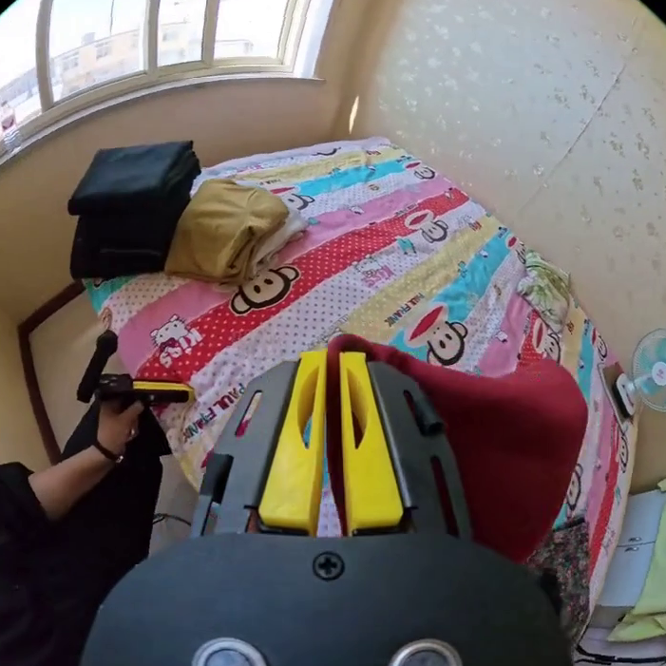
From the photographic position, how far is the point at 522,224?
42.91 inches

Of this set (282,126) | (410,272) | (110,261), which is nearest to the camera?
(110,261)

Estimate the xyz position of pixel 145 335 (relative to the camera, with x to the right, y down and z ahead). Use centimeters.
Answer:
(-41.2, -0.3, 50.5)

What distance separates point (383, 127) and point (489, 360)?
57.90 inches

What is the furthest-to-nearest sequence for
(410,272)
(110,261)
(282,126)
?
1. (282,126)
2. (410,272)
3. (110,261)

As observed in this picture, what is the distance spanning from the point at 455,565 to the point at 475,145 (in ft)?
5.157

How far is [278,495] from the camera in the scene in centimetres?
6.0

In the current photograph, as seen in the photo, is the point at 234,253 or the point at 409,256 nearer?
the point at 234,253

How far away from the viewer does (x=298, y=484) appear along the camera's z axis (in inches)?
2.45

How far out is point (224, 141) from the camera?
1.124 meters

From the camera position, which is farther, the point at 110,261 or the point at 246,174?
the point at 246,174

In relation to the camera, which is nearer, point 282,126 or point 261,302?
point 261,302

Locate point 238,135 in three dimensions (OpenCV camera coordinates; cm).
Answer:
(-48.2, -104.5, 114.8)

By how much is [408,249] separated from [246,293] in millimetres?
531

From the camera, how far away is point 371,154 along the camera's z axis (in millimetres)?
1202

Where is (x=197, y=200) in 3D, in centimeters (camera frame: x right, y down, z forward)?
(-35.4, -35.5, 61.1)

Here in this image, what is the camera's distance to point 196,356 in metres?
0.505

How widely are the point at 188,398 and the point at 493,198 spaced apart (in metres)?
1.522

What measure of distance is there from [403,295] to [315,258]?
0.261 m

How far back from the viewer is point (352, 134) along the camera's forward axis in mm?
1512

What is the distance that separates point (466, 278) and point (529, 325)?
0.305m

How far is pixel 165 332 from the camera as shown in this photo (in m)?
0.519

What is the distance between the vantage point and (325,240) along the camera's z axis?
2.531 ft
